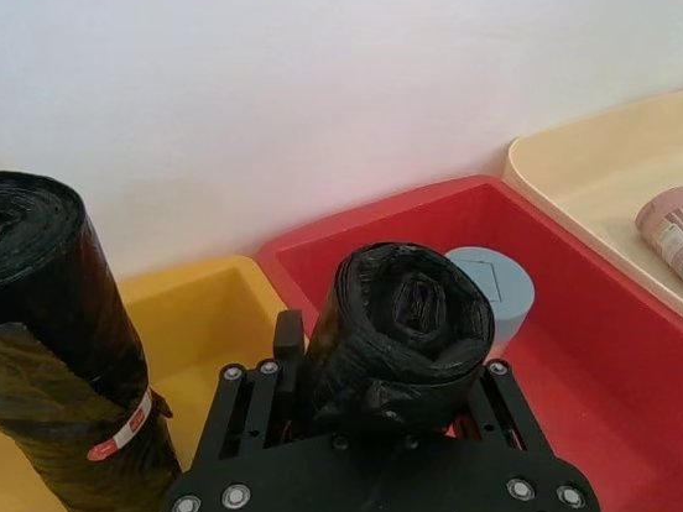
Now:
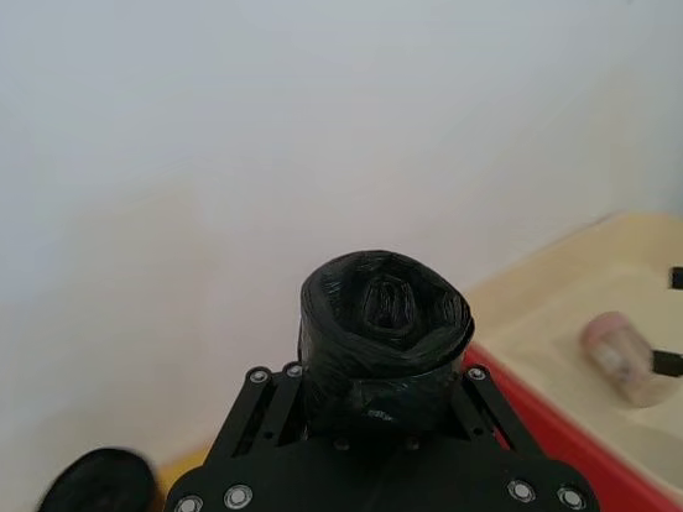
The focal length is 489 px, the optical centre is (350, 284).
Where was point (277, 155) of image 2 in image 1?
out of view
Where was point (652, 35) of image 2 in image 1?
out of view
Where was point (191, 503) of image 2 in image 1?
on the gripper
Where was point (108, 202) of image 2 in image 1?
out of view
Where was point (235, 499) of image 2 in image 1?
on the gripper
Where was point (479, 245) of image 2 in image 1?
[548, 75]
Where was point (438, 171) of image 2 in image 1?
out of view
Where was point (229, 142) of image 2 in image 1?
out of view
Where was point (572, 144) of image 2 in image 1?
out of view
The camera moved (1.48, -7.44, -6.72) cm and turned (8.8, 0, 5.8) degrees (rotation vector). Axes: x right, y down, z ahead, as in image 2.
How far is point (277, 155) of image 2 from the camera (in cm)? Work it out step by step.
Match in image 1: out of view, so can't triangulate
Depth by eye: about 24.8 cm
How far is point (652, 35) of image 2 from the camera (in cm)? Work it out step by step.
Match in image 1: out of view, so can't triangulate
Depth by eye: about 47.4 cm
